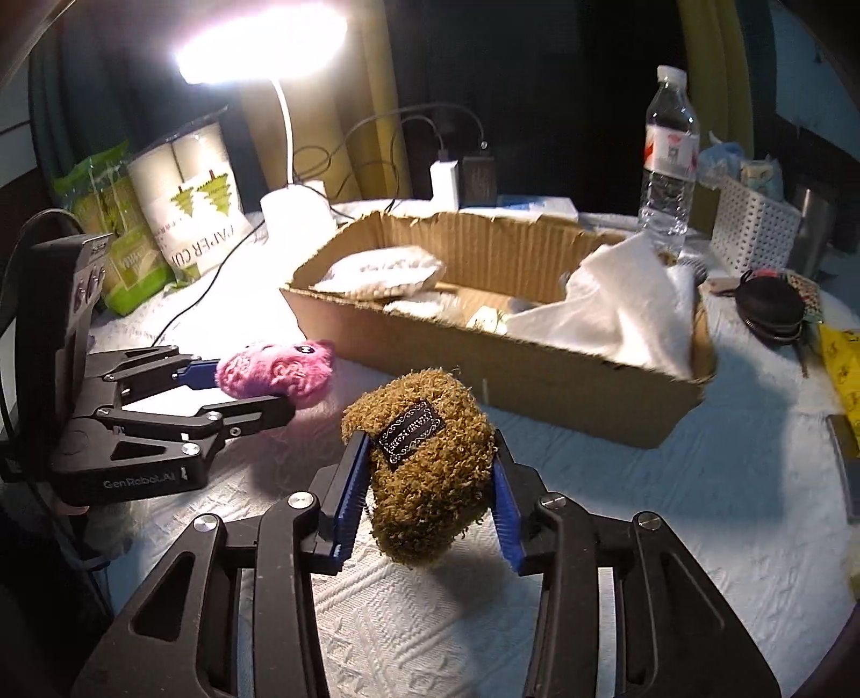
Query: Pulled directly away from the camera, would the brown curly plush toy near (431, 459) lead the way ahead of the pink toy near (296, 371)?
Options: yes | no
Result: no
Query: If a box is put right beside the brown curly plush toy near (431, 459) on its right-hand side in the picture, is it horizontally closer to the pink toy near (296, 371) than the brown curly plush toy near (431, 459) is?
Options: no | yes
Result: no
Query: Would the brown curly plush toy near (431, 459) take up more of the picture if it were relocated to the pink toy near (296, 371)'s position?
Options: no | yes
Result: no
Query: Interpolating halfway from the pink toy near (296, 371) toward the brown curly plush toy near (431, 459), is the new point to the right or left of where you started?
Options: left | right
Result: right
